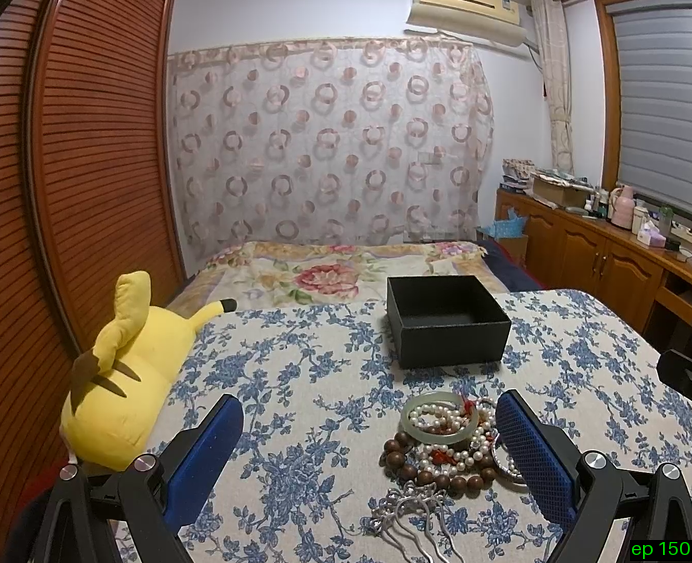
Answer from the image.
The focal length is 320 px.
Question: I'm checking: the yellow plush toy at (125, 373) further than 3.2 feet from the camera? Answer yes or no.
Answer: No.

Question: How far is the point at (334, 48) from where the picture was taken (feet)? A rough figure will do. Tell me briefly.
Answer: The depth is 6 feet.

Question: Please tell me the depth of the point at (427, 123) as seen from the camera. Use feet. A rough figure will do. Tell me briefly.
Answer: 6 feet from the camera.

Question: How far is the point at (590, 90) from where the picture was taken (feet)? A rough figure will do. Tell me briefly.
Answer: 5 feet, roughly.

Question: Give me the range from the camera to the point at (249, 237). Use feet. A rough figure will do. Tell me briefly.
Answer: Roughly 7 feet.

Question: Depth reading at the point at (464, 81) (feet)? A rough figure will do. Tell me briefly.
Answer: It's roughly 6 feet from the lens.

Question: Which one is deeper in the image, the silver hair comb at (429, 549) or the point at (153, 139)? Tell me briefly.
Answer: The point at (153, 139), by depth.

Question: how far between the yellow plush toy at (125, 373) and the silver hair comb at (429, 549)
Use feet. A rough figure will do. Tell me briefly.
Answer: I'd say 2 feet.

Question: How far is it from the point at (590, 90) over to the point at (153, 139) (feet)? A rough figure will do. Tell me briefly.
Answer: They're about 8 feet apart.

